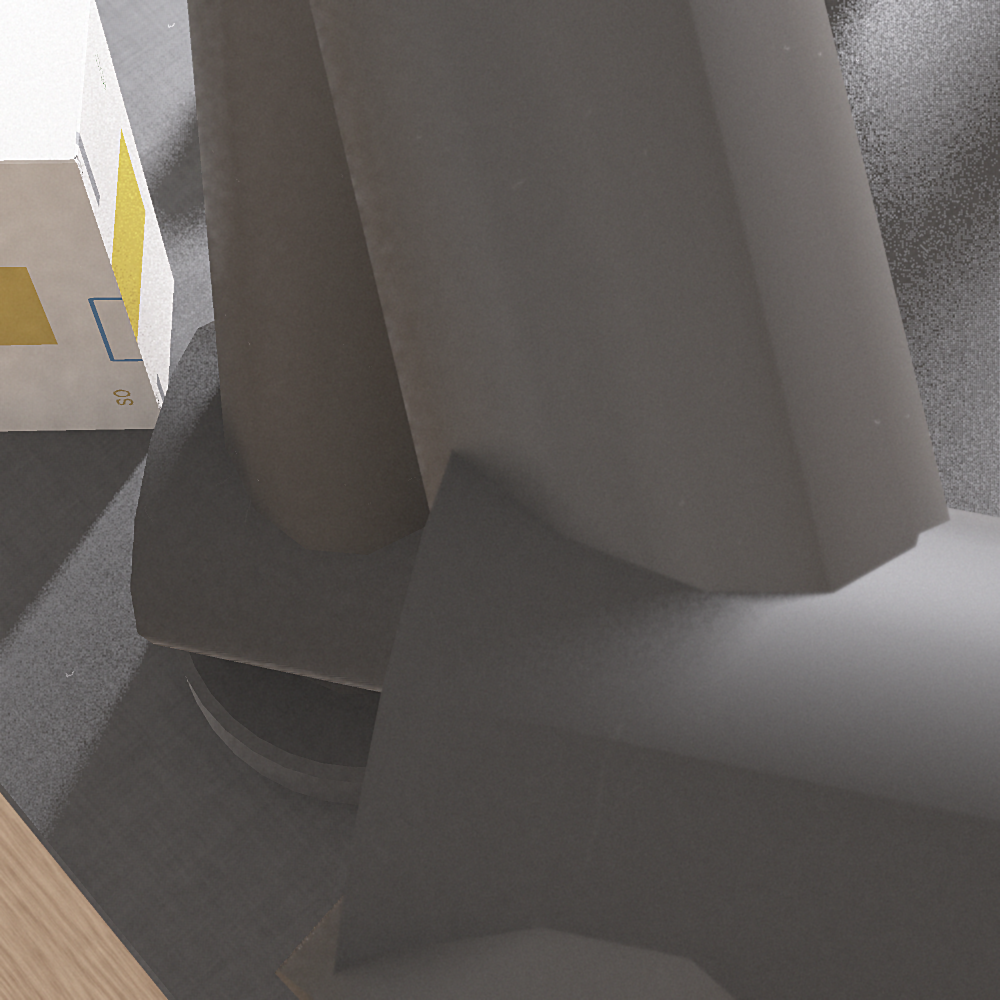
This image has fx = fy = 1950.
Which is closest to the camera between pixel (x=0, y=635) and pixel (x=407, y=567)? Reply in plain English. Measured from the camera, the closer of pixel (x=0, y=635) and pixel (x=407, y=567) is pixel (x=407, y=567).
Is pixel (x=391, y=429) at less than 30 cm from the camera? nope
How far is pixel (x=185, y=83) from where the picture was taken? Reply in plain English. Pixel (x=185, y=83) lies at roughly 78.9 cm from the camera.
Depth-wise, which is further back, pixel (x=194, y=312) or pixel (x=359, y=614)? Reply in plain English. Of pixel (x=194, y=312) and pixel (x=359, y=614), the more distant from the viewpoint is pixel (x=194, y=312).
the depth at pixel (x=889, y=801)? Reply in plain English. The z-distance from the camera to pixel (x=889, y=801) is 26.1 cm.
